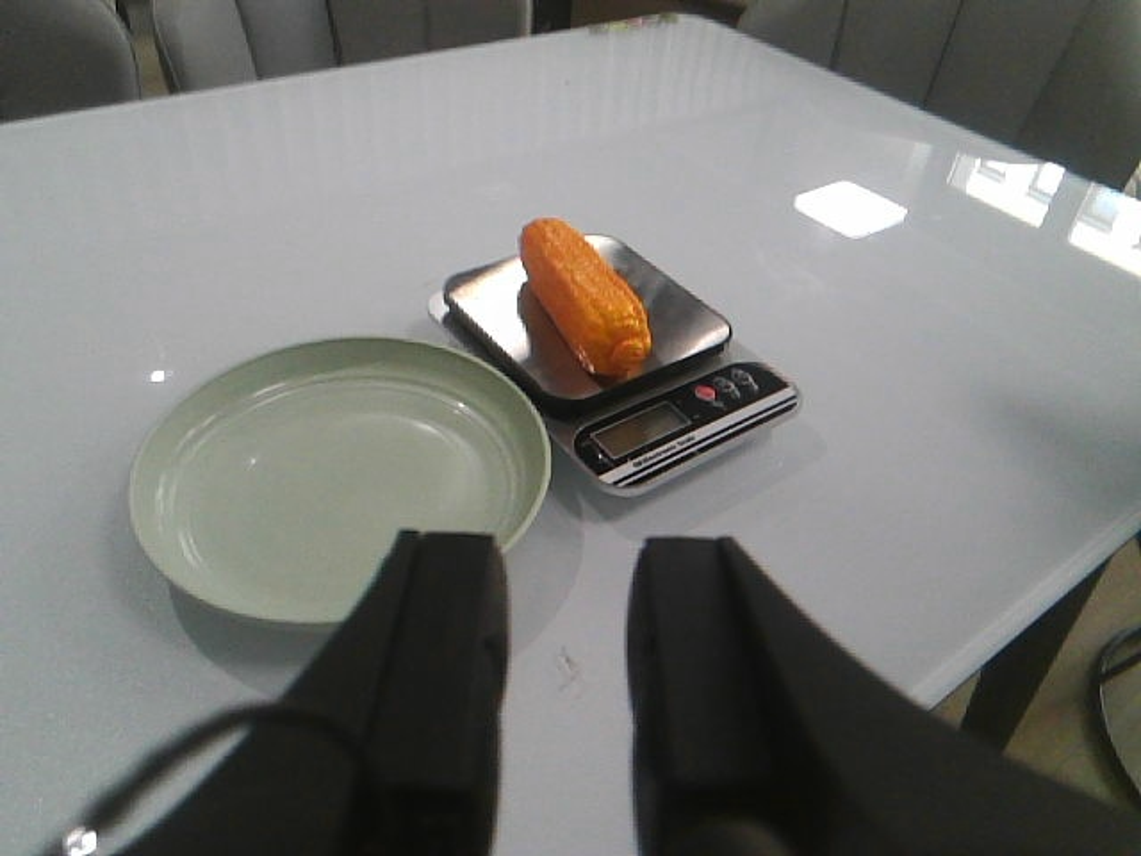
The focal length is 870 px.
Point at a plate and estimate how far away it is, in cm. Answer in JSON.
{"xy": [279, 482], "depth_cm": 44.4}
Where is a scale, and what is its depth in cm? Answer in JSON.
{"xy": [639, 428], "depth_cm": 47.0}
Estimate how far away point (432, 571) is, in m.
0.100
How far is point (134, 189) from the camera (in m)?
0.701
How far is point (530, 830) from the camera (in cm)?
33.0
